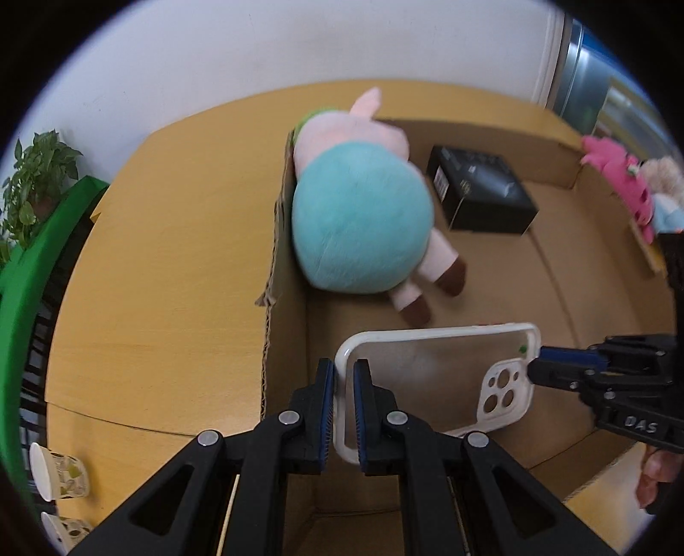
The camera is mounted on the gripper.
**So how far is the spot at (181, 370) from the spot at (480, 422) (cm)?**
Roughly 23.6 centimeters.

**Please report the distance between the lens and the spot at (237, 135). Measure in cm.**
Roughly 38.2 centimeters.

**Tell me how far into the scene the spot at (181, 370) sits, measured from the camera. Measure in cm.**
Roughly 18.8 centimeters.

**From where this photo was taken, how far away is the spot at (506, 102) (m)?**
Roughly 0.492 meters.

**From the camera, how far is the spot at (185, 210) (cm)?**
Roughly 28.5 centimeters.

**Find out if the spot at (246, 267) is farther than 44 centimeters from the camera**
No.

